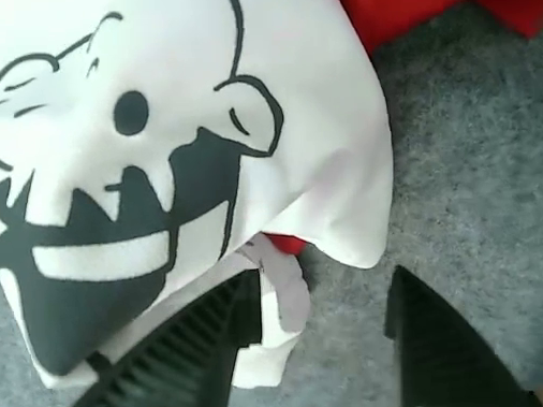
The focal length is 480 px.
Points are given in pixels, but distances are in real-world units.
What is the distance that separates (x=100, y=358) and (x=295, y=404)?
0.471 feet

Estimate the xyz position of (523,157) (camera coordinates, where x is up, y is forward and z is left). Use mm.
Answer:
(18, 191, -101)

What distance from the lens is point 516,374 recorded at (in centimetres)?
21.3

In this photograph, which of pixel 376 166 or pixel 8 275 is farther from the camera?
pixel 376 166

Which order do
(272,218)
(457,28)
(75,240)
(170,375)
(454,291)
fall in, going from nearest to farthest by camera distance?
(170,375)
(75,240)
(272,218)
(457,28)
(454,291)

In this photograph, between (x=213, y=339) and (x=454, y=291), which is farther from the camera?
(x=454, y=291)

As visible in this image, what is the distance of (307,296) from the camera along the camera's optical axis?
0.215 meters

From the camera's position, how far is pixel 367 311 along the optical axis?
219 mm

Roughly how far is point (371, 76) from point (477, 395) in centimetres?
10.2

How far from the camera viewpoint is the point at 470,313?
0.691ft

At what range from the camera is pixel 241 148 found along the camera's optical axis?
0.137 m

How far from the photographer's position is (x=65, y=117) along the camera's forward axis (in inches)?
4.90

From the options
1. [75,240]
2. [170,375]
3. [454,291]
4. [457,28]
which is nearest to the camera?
[170,375]

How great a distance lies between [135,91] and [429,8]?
0.345 feet

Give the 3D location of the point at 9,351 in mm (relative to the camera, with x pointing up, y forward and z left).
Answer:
(-79, 263, 139)

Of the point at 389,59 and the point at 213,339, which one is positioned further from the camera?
the point at 389,59

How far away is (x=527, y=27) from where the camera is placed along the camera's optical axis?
176 millimetres

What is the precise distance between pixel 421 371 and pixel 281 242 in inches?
4.52

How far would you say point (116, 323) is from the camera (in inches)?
4.63

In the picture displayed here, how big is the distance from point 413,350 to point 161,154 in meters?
0.077

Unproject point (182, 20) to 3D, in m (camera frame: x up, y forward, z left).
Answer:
(0.047, 0.126, 0.023)

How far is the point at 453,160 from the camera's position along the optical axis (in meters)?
0.196
